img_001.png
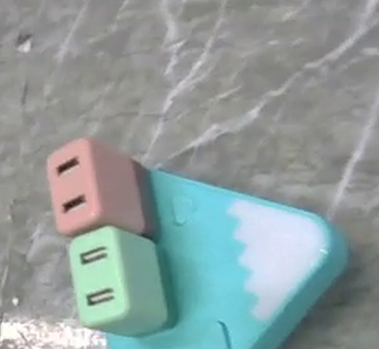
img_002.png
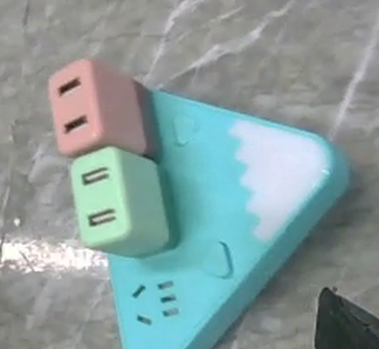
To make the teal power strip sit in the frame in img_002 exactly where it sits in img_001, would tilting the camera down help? no
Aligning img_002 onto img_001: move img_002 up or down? down
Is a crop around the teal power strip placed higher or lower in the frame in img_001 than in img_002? lower
